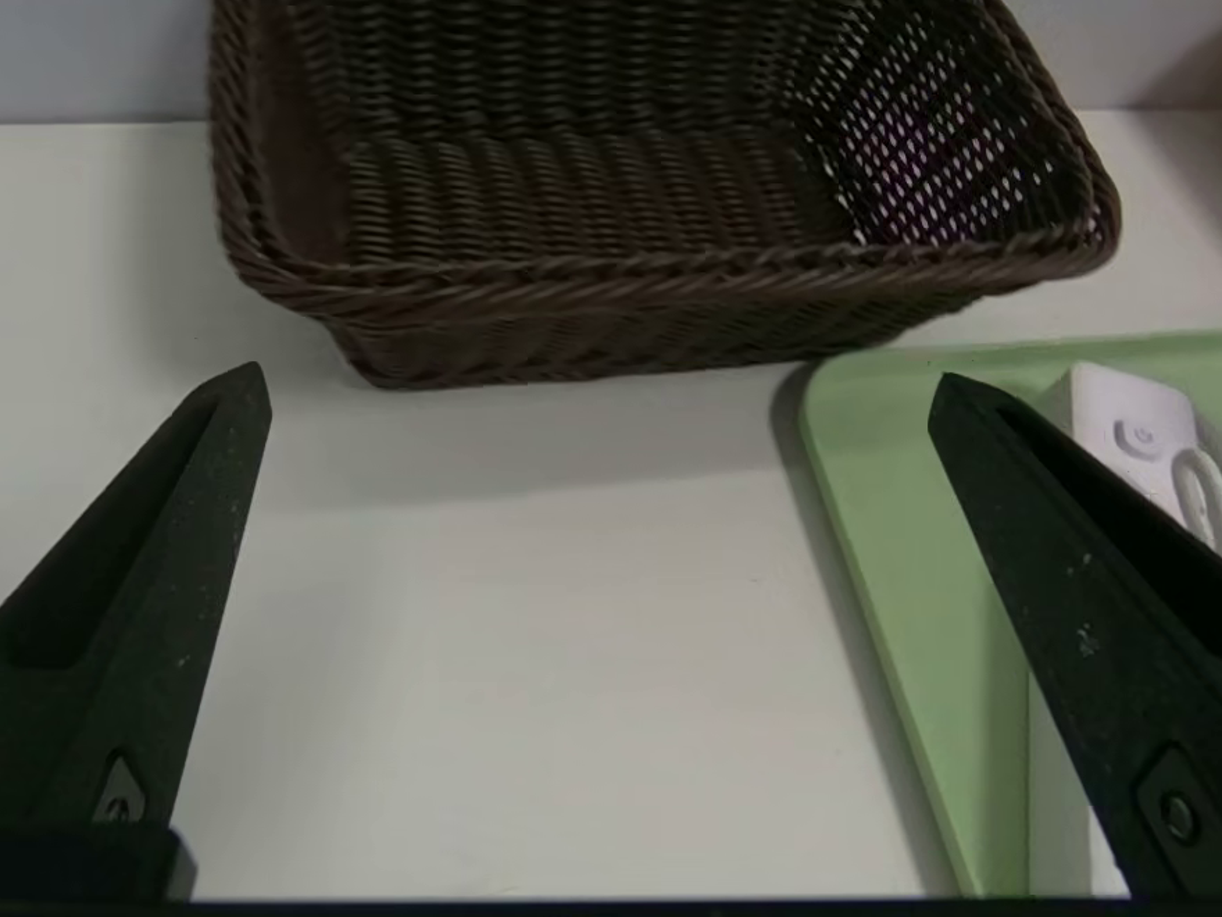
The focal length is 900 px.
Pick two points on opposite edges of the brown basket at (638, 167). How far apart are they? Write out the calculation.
Physical size ≈ 29.9 cm
Edge pixels: (211, 153), (1096, 153)
Size in the image = 1096 - 211 = 885 px
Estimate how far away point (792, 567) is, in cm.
32.8
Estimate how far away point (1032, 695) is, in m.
0.304
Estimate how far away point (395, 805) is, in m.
0.273
